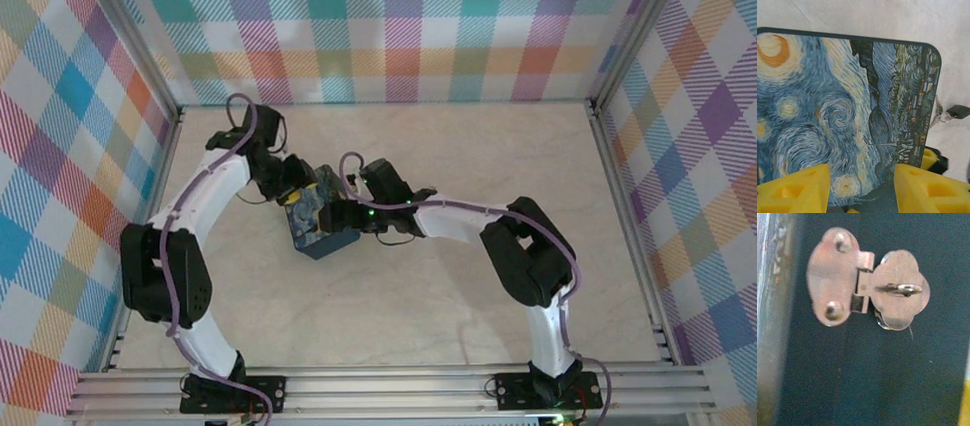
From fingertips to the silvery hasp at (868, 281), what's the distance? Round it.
2 inches
